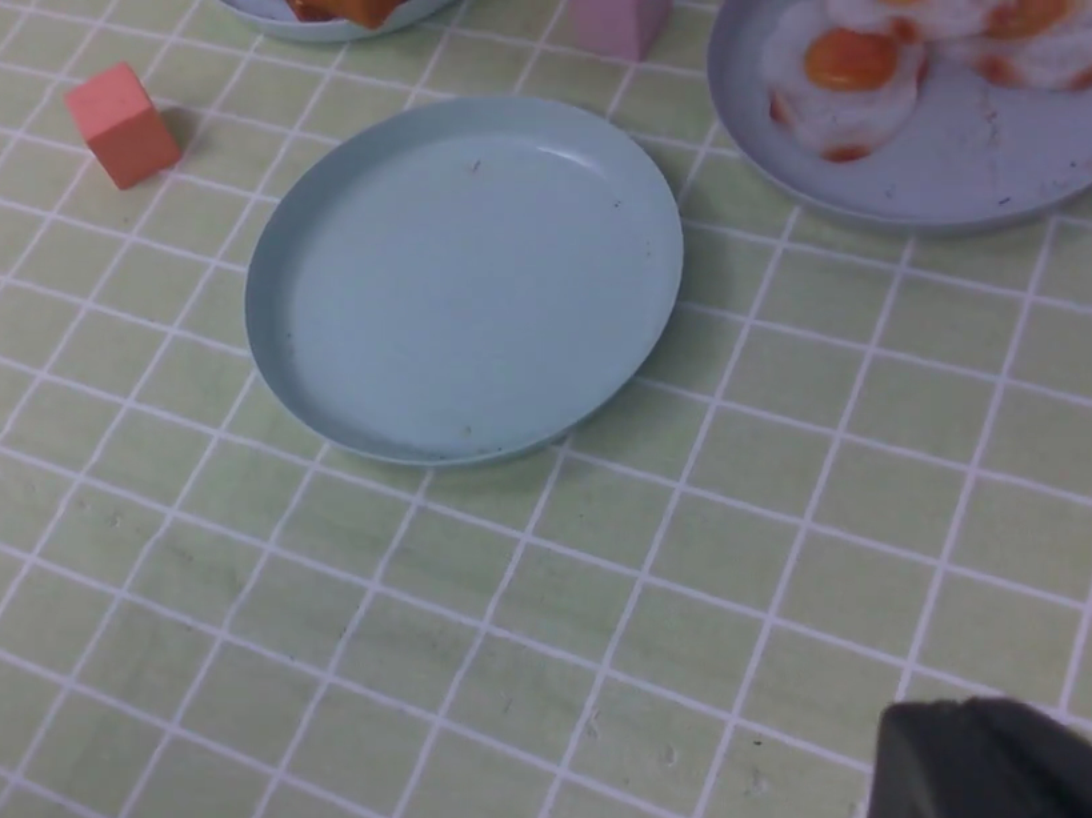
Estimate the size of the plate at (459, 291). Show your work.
Actual span ≈ 18.7 cm
Edge pixels: (247, 281), (679, 281)
Span in pixels = 679 - 247 = 432 px
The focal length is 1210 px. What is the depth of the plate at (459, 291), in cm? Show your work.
Distance from the camera = focal length · actual span / span in pixels = 1210 · 18.7 / 432 = 52.4 cm
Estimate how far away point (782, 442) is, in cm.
45.9
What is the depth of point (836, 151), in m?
0.506
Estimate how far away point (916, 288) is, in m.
0.475
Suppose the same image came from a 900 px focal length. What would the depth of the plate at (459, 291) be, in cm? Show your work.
Distance from the camera = focal length · actual span / span in pixels = 900 · 18.7 / 432 = 39.0 cm
